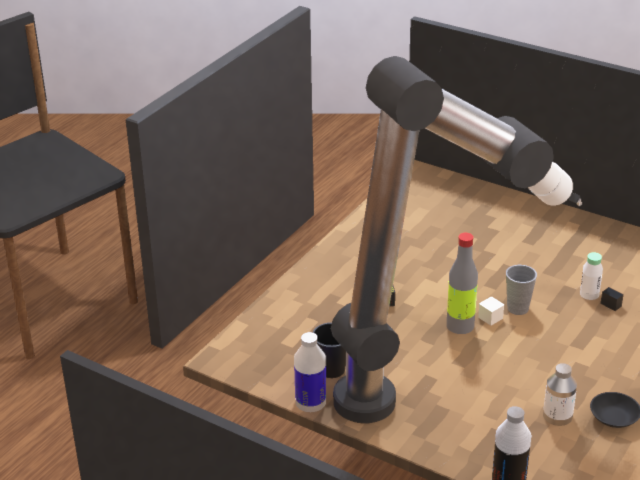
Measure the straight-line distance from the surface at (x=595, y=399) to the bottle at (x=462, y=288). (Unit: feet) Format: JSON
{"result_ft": 1}
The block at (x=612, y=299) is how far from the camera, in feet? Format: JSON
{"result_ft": 9}
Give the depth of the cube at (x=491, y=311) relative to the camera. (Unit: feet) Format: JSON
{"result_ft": 9}
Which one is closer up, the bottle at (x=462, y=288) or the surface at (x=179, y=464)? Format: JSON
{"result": "surface at (x=179, y=464)"}
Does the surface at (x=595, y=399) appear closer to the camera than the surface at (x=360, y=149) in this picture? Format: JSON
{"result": true}
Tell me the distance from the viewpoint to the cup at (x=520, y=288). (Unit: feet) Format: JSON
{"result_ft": 9}
